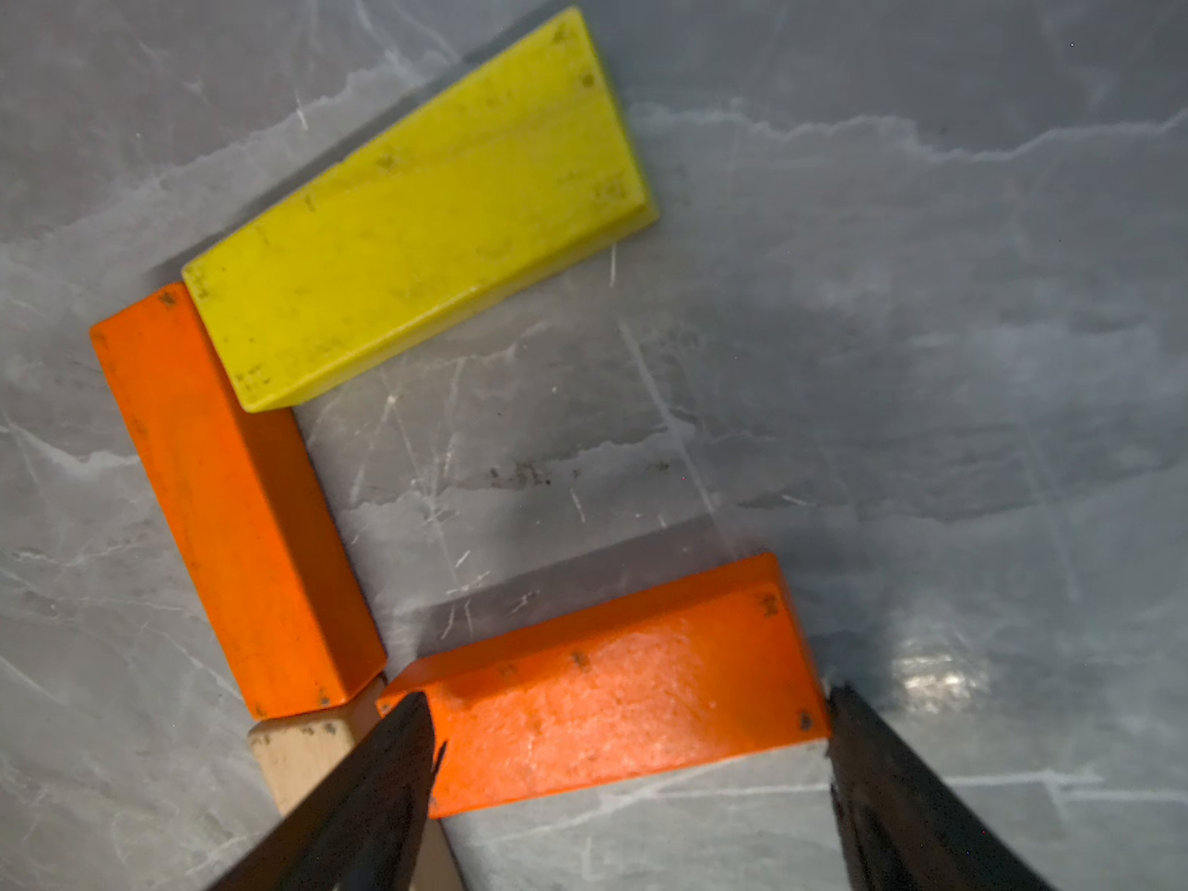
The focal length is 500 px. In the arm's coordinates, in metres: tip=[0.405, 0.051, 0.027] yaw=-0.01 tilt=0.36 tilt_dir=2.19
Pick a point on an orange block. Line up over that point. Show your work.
Orange block: at (223, 459)
Going straight down, the gripper lands at: (636, 716)
Offset right in the image ≈ -0.089 m
Offset up in the image ≈ 0.042 m
Image right, in the arm's axes = (cos(yaw), sin(yaw)) = (cos(-0.01), sin(-0.01)) = (1.000, -0.010)
Image up, in the arm's axes = (-sin(yaw), cos(yaw)) = (0.010, 1.000)
Move = offset right × image right + offset up × image up = -0.089 × (1.000, -0.010) + 0.042 × (0.010, 1.000) = (-0.089, 0.043) m
Target = tip + move = (0.405, 0.051) + (-0.089, 0.043) = (0.316, 0.094) m
Length of the move = √((-0.089)² + 0.043²) = 0.099 m
Lined up before the move (within 0.02 m)? 0.099 ≥ 0.02, so no
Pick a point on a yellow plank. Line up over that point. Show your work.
Yellow plank: at (500, 183)
Going straight down, the gripper lands at: (636, 716)
Offset right in the image ≈ -0.023 m
Offset up in the image ≈ 0.090 m
Image right, in the arm's axes = (cos(yaw), sin(yaw)) = (cos(-0.01), sin(-0.01)) = (1.000, -0.010)
Image up, in the arm's axes = (-sin(yaw), cos(yaw)) = (0.010, 1.000)
Move = offset right × image right + offset up × image up = -0.023 × (1.000, -0.010) + 0.090 × (0.010, 1.000) = (-0.022, 0.090) m
Target = tip + move = (0.405, 0.051) + (-0.022, 0.090) = (0.383, 0.141) m
Length of the move = √((-0.022)² + 0.090²) = 0.093 m
Lined up before the move (within 0.02 m)? 0.093 ≥ 0.02, so no
